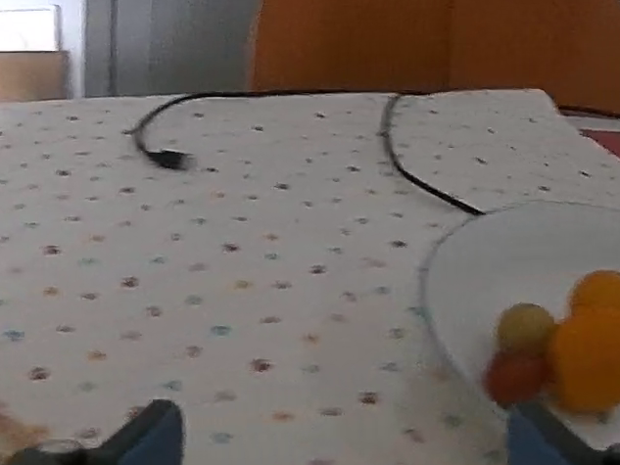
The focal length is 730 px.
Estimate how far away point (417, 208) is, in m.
0.421
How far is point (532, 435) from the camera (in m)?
0.123
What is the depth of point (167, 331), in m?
0.300
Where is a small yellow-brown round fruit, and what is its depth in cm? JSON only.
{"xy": [528, 327], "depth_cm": 29.1}
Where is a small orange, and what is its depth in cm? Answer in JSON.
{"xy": [598, 348], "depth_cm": 26.7}
